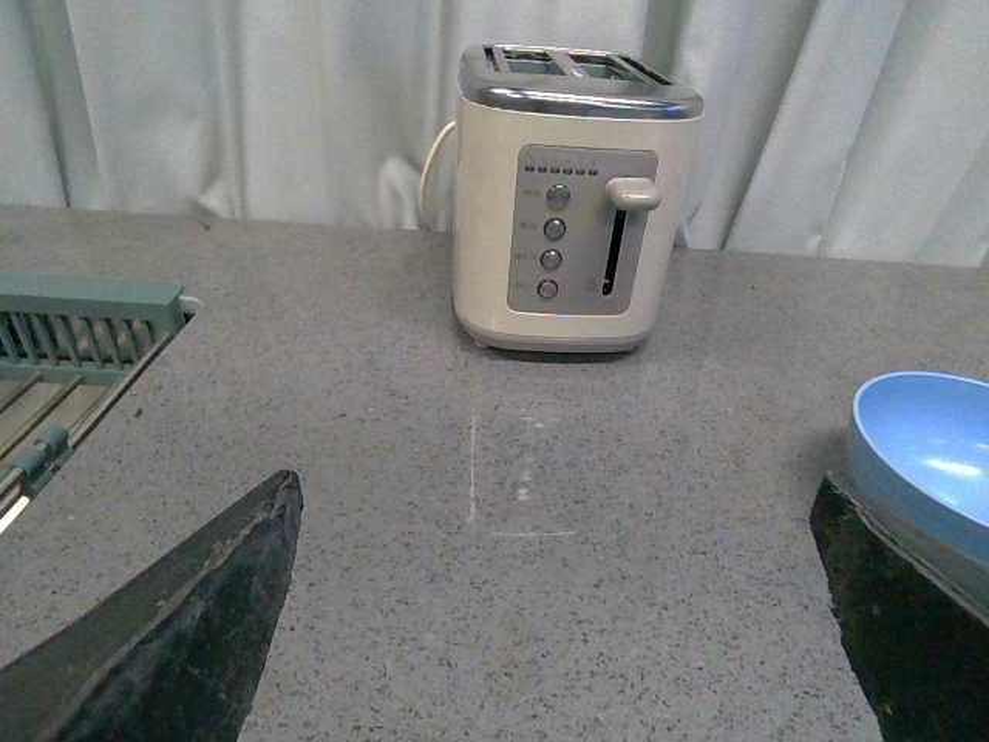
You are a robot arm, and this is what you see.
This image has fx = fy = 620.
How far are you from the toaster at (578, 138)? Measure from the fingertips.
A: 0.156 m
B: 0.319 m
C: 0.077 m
B: 0.319 m
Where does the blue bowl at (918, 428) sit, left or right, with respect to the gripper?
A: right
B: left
A: right
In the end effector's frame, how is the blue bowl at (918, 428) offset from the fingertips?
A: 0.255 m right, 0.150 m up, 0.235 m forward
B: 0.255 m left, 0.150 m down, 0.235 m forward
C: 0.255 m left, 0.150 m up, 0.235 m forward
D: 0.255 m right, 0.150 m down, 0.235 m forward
D: 0.255 m right, 0.150 m down, 0.235 m forward
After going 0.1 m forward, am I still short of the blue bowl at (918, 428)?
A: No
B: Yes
B: Yes
